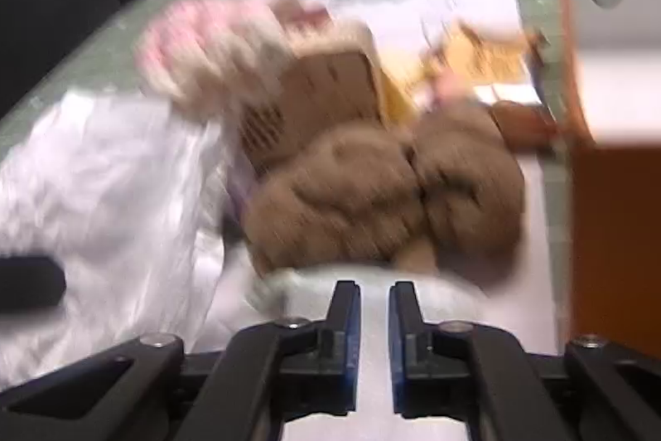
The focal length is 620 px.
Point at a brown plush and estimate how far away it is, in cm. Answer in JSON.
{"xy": [369, 193], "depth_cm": 26.2}
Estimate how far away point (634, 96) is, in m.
0.373
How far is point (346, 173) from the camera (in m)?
0.266
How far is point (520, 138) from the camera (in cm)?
34.2
